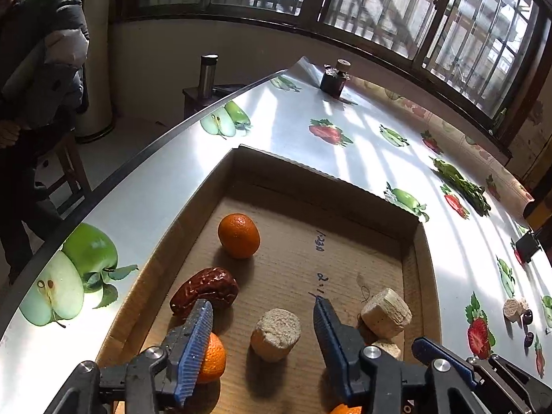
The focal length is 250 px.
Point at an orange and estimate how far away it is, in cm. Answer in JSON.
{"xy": [239, 235], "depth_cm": 16.7}
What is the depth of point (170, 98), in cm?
134.9
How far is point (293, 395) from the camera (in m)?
0.133
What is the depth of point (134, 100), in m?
1.402
